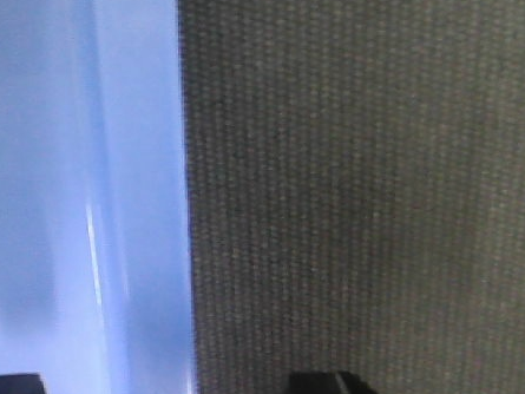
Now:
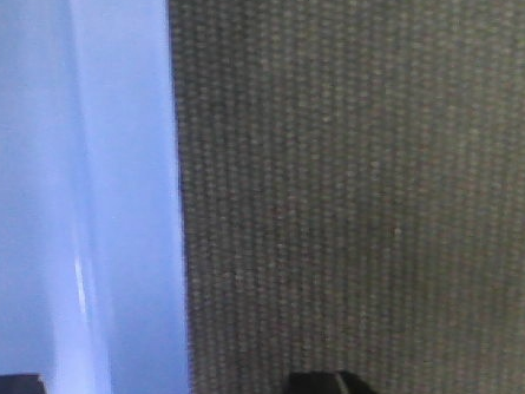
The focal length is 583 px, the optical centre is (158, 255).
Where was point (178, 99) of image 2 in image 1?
[184, 97]
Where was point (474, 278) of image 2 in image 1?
[443, 257]
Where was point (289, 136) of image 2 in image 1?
[281, 130]
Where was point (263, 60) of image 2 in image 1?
[258, 63]
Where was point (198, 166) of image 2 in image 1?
[200, 157]
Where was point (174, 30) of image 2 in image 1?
[180, 36]
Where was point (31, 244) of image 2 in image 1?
[51, 226]
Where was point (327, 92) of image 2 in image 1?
[314, 91]
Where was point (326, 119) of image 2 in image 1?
[313, 115]
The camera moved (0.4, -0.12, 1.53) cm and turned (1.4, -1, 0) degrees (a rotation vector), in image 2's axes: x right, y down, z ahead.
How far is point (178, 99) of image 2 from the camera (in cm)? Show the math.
In image 1: (184, 97)
Lens distortion: small
Corrected for the turn = (184, 97) rotated by (-1.4, 1, 0) degrees = (194, 112)
Shift in x = 194 − 178 = 16 px
Pixels from centre = 194 − 158 = 36 px
Depth = (focal length × move right − pixels from centre × move ahead) ÷ shift = (583 × 0.4 − 36 × 1.53) ÷ 16 = (233.2 − 55.08) ÷ 16 = 178.12 ÷ 16 = 11.1 cm
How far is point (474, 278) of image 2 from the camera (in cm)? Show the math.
In image 1: (443, 257)
Lens distortion: small
Corrected for the turn = (443, 257) rotated by (-1.4, 1, 0) degrees = (456, 271)
Shift in x = 456 − 474 = -18 px
Pixels from centre = 456 − 158 = 298 px
Depth = (focal length × move right − pixels from centre × move ahead) ÷ shift = (583 × 0.4 − 298 × 1.53) ÷ (-18) = (233.2 − 455.94) ÷ (-18) = -222.74 ÷ (-18) = 12.4 cm
